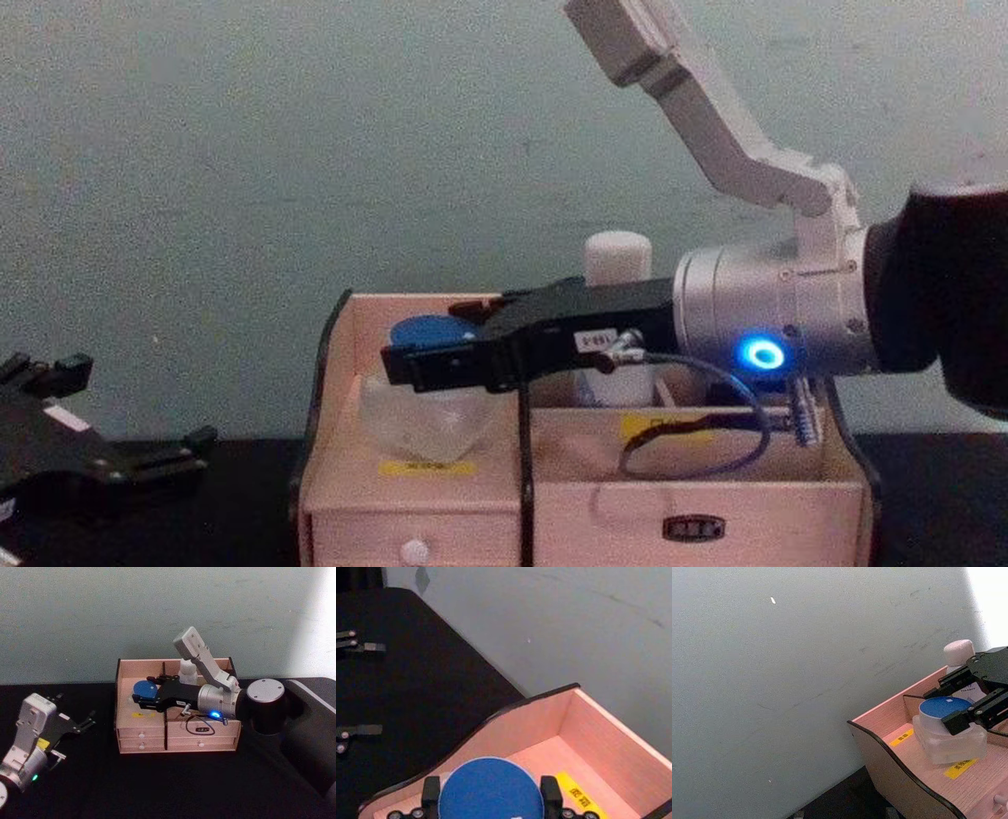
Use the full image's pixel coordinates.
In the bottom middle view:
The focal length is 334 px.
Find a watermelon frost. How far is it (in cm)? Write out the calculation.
Position in the image: (490, 814)
Opposite edges: (439, 807), (543, 807)
Span in the image = 543 - 439 = 104 px
Real span: about 4.7 cm
Depth = focal length * real span / span in the image = 334 * 4.7 / 104 = 15.1 cm
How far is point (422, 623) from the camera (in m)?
0.63
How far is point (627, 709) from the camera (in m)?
0.35
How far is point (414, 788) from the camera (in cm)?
23.5
